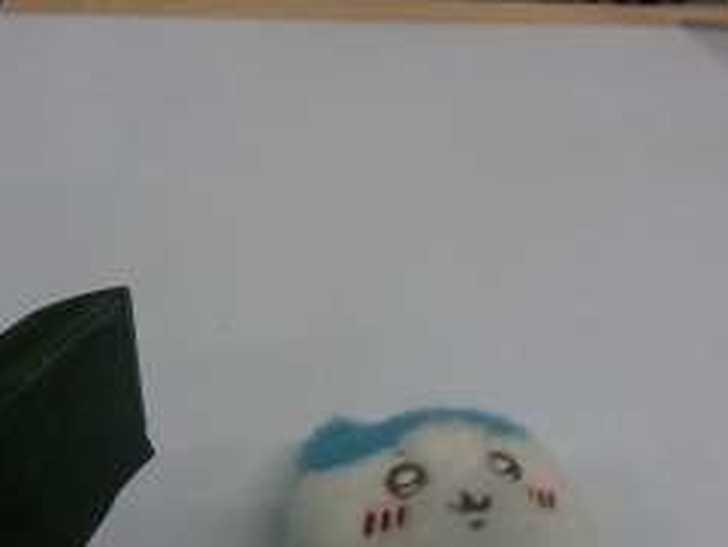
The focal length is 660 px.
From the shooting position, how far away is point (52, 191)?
23.7 centimetres

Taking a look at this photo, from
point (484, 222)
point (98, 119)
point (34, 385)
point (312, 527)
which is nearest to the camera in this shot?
point (34, 385)

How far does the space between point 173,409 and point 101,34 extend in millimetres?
242

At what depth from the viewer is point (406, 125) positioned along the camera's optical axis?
306 mm

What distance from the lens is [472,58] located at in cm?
37.6

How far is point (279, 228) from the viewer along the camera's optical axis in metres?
0.237

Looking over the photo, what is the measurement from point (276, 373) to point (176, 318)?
3.6 cm

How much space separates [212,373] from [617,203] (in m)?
0.187

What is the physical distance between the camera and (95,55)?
319mm

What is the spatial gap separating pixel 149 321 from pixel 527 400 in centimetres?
11.3

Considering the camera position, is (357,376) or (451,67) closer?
(357,376)

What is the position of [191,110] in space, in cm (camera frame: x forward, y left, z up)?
(29.2, 7.5, 7.1)

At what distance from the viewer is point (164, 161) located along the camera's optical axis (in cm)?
26.0

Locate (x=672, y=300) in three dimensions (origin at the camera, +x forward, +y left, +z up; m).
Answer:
(0.232, -0.112, -0.010)

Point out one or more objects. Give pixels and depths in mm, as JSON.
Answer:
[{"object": "plush toy", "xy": [448, 533], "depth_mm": 124}]

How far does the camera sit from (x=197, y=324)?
0.197 meters

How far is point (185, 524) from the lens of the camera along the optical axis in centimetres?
15.0

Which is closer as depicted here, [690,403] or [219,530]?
[219,530]
